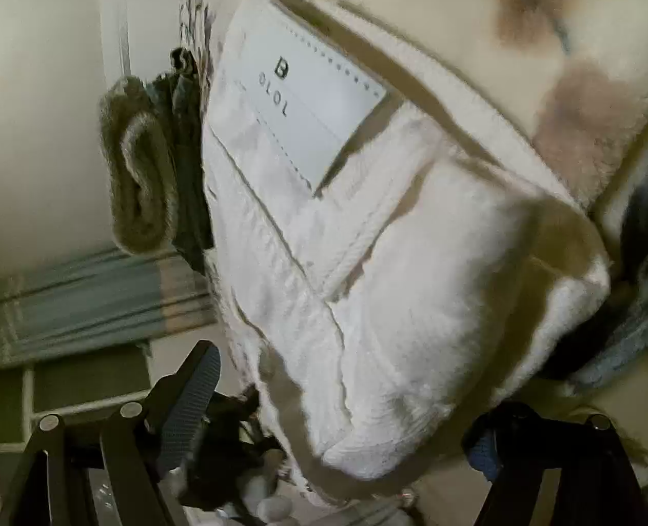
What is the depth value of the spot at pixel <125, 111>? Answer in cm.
42.0 centimetres.
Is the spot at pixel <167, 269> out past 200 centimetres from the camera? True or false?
True.
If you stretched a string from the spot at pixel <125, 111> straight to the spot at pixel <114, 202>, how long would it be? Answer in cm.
18.0 centimetres.
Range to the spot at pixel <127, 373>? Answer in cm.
205.0 centimetres.
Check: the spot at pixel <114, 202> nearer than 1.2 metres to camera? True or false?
True.
